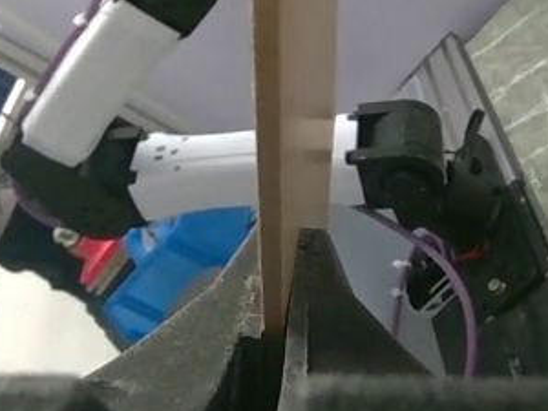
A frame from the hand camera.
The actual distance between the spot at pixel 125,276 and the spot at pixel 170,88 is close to 40cm.
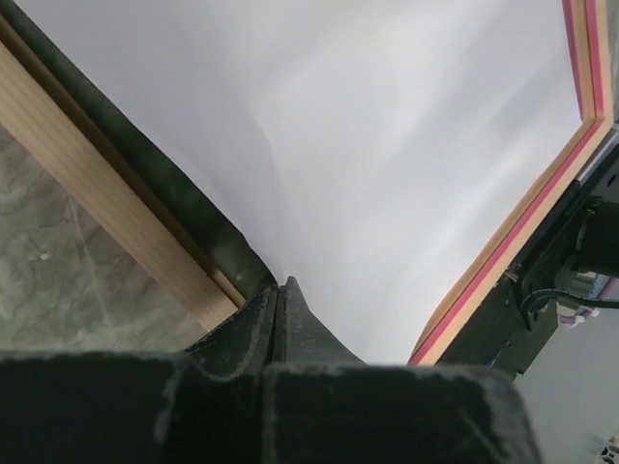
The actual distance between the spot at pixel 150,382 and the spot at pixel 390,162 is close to 20cm.
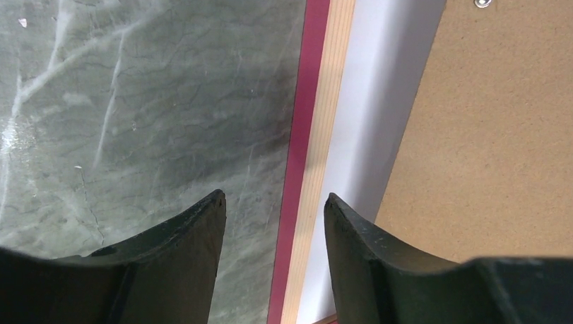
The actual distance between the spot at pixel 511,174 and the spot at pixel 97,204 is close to 21cm.
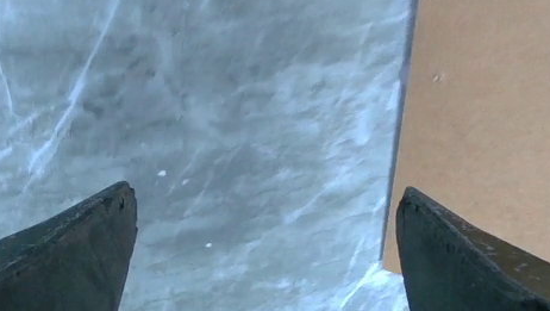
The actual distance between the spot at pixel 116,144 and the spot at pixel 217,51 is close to 5cm.
